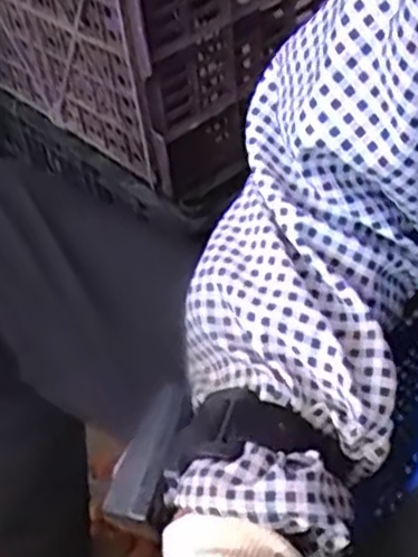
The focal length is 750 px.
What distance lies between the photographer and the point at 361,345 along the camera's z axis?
0.336 metres

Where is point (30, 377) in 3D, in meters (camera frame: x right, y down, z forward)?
(-0.117, 0.064, 0.500)

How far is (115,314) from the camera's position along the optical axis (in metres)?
0.533

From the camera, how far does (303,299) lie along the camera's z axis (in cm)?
33.8

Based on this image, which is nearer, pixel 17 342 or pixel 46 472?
pixel 17 342

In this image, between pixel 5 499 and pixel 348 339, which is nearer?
pixel 348 339

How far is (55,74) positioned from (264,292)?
1.601 feet

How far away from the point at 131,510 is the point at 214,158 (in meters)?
0.456

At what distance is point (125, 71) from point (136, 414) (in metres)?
0.292

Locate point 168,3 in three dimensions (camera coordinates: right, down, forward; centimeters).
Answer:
(-3.4, -22.9, 61.4)

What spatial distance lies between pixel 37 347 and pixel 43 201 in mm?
97

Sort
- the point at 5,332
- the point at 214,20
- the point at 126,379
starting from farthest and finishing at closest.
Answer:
the point at 214,20 → the point at 126,379 → the point at 5,332

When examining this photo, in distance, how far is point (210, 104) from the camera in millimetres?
703

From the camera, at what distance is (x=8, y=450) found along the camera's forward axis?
54.3cm

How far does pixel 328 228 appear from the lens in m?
0.349

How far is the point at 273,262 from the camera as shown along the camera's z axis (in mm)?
355

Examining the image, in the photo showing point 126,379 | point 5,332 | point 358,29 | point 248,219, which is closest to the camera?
point 358,29

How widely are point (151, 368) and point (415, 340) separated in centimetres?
20.3

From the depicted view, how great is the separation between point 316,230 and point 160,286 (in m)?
0.233

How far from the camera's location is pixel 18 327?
49.1 centimetres

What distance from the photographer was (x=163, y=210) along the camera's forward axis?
2.283 feet

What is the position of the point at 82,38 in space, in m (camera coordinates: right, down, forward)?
(-0.114, -0.216, 0.663)

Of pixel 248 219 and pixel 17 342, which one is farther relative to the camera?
pixel 17 342
